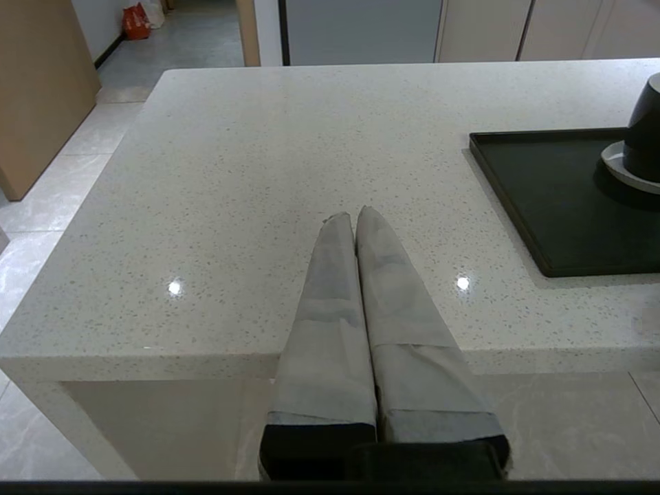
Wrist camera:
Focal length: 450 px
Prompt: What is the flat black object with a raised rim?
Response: A black tray

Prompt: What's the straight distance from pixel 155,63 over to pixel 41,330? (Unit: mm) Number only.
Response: 2956

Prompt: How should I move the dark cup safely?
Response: Grip it gently around its sides and keep it upright as you lift.

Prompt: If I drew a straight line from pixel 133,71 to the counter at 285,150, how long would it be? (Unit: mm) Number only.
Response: 2690

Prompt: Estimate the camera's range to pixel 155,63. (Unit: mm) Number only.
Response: 2873

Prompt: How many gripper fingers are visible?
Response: There are two gripper fingers.

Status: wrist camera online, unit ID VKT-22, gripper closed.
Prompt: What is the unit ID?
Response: VKT-22

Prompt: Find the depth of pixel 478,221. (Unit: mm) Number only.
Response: 479

